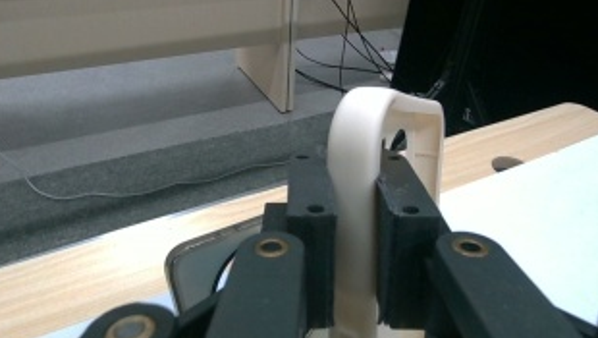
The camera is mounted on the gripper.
Input: does point (203, 47) sit closer to the lens than point (157, 91) does
True or false?
Output: True
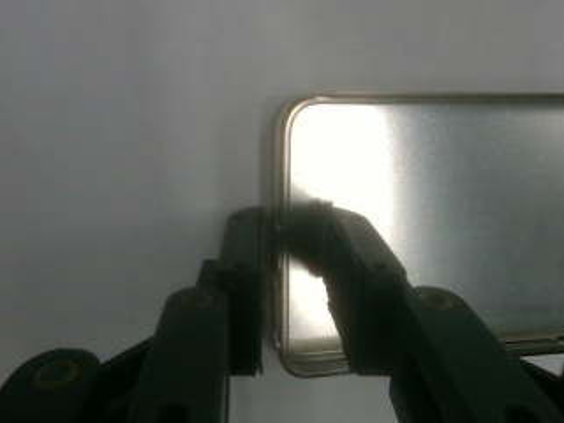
Input: does point (346, 330) sit closer to the lens than point (490, 94) does
True or false?
Output: True
